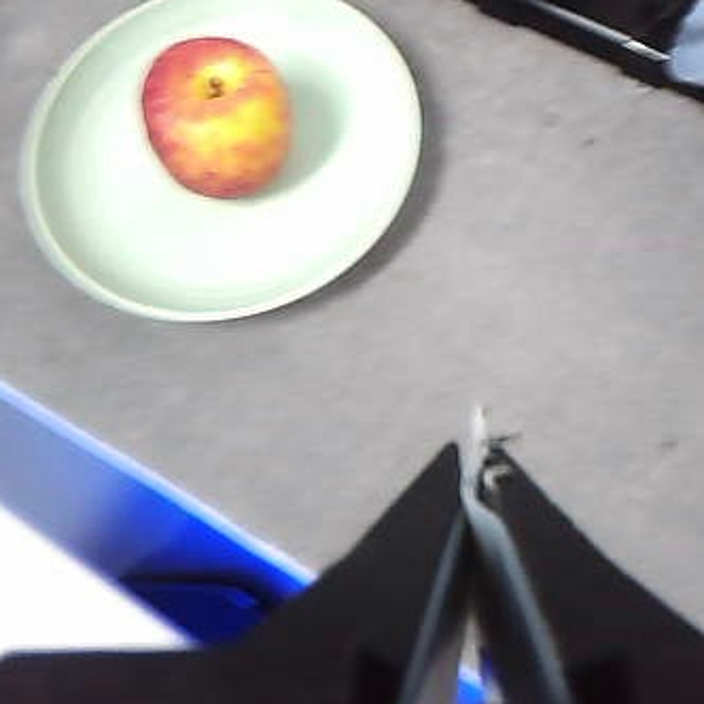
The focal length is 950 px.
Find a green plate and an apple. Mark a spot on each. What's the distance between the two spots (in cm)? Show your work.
Green plate: pixel (153, 249), depth ≈ 48.3 cm
Apple: pixel (215, 96), depth ≈ 45.1 cm
Gap across the image ≈ 8.1 cm
Depth gap = 48.3 - 45.1 = 3.2 cm
Distance = √(gap across the image² + depth gap²) = √(8.1² + 3.2²) = 8.7 cm
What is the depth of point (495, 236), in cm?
48.6
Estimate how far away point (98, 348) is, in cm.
47.1
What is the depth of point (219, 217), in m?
0.490
